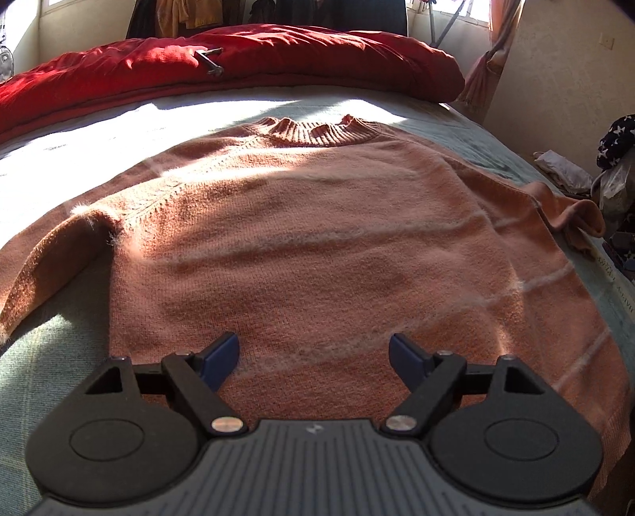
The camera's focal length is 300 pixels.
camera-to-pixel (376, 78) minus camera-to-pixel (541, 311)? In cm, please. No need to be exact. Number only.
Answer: 46
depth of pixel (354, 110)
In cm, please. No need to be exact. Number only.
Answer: 50
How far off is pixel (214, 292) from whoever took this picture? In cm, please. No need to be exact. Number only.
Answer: 17
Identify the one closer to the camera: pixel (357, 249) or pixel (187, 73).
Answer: pixel (357, 249)
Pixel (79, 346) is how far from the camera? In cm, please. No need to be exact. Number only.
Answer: 14
